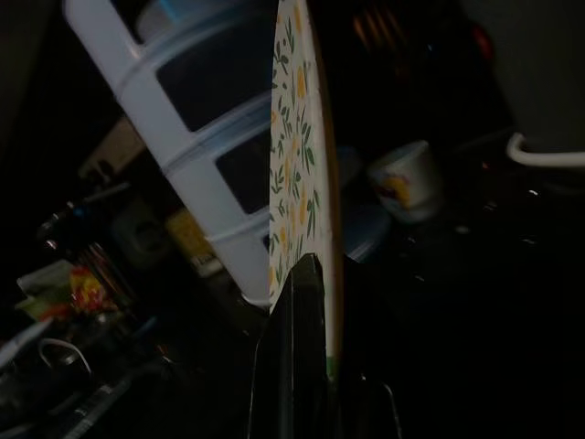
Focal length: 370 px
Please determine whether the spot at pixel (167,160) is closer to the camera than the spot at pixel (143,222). Yes
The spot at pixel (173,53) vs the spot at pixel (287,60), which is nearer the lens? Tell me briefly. I'd say the spot at pixel (287,60).
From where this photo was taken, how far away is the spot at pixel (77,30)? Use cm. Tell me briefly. I'd say 42 cm.
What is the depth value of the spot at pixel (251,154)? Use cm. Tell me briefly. 41 cm.
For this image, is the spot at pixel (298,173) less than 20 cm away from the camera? Yes
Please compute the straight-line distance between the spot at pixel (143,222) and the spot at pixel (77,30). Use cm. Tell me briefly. Around 53 cm, point to point.
